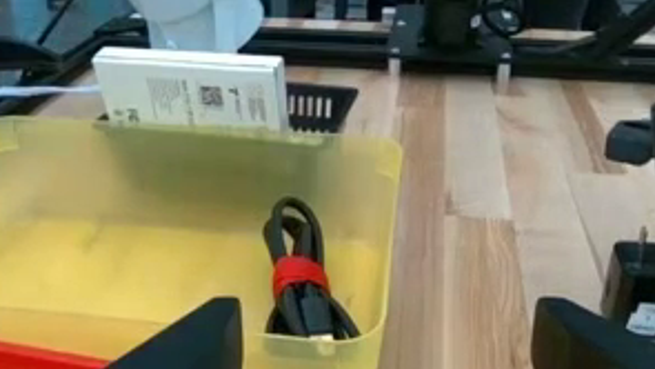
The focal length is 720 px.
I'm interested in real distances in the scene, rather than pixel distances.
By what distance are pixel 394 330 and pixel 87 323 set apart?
0.16 meters

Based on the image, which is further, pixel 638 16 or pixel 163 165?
pixel 638 16

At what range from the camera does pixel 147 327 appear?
255mm

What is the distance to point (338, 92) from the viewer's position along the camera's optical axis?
0.53m

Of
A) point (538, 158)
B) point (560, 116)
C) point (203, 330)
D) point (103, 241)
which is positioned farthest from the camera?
point (560, 116)

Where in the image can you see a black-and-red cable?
(305, 281)

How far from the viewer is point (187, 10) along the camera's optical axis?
0.61 metres

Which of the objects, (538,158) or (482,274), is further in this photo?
(538,158)

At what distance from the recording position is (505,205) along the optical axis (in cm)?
48.6

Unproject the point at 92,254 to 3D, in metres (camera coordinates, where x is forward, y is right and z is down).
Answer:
(0.423, -0.139, 0.041)

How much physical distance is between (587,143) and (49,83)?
474 mm

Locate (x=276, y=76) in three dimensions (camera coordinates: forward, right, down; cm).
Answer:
(41.5, -2.9, -6.1)

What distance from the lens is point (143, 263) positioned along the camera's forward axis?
41.4 cm

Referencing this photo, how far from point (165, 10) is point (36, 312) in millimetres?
396

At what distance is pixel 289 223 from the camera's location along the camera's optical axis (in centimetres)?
40.7

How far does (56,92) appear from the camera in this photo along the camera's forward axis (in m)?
0.62

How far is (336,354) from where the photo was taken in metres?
0.25

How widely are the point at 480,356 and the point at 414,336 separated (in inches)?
1.34
